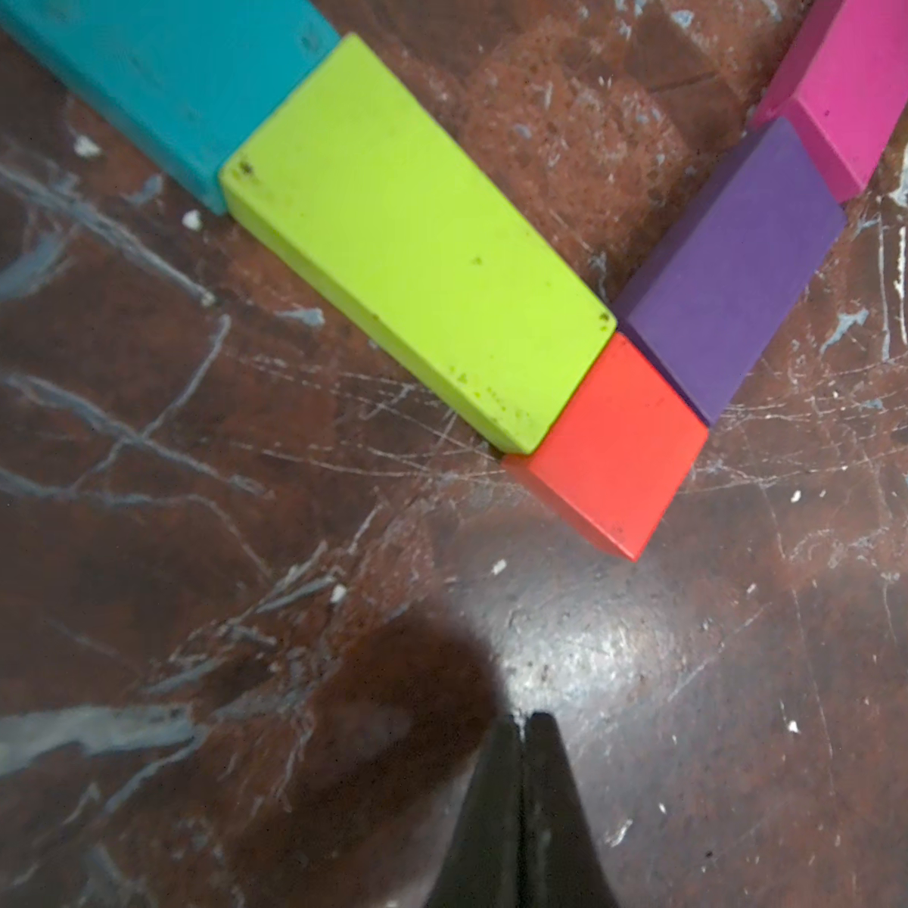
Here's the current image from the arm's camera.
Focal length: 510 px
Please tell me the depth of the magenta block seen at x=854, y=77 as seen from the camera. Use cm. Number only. 11.8
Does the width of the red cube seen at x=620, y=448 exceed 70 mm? No.
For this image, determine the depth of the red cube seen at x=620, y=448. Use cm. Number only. 9.5
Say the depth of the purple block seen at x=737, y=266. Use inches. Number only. 4.1
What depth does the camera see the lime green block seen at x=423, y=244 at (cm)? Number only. 8.0
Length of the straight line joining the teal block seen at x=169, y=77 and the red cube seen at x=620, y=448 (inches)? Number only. 3.3
